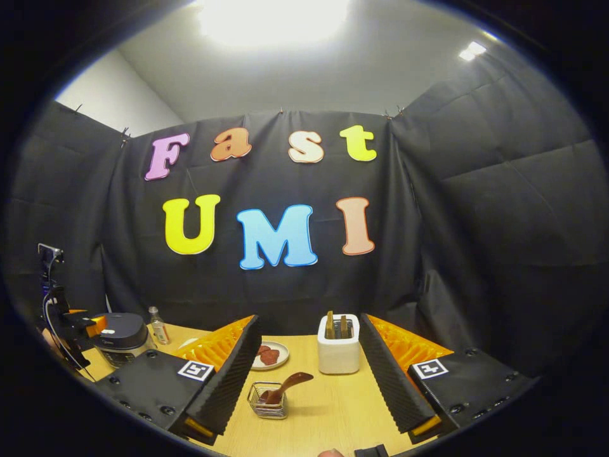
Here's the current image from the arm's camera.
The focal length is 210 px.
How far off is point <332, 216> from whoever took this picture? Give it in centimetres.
The camera is 95.2 centimetres from point <332, 216>.

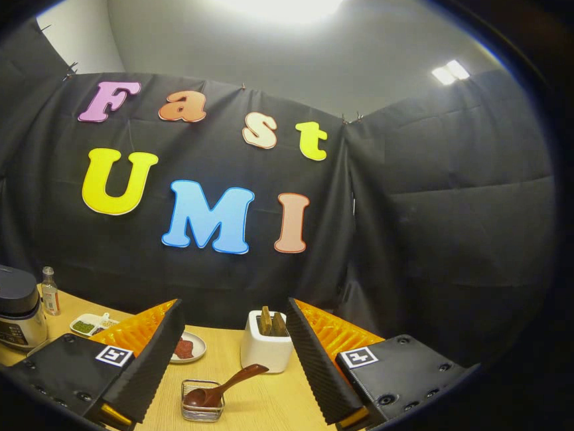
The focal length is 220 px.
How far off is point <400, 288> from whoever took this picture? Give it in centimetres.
The camera is 76.4 centimetres from point <400, 288>.

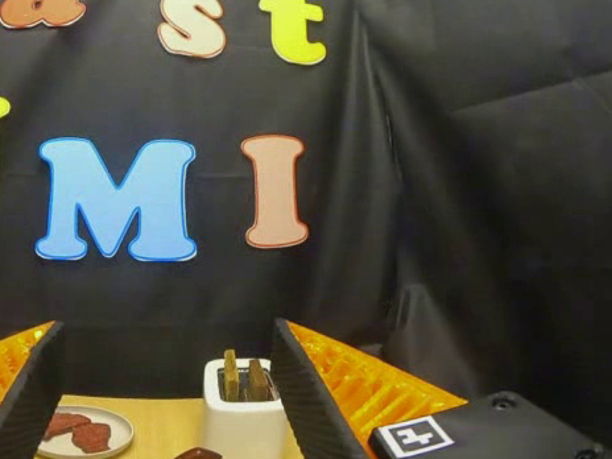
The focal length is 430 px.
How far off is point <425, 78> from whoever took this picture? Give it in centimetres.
The camera is 103.2 centimetres from point <425, 78>.

